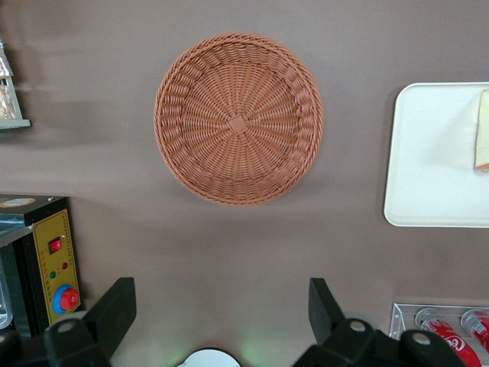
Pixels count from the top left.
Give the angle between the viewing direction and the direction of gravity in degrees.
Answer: 14°.
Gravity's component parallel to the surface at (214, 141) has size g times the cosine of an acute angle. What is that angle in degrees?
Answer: 89°.
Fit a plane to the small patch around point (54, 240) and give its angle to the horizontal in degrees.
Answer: 87°.
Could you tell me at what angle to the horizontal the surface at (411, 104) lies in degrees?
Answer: 1°.
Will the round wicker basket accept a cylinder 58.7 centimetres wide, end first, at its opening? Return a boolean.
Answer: False
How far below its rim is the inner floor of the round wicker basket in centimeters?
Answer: 4.7 centimetres.
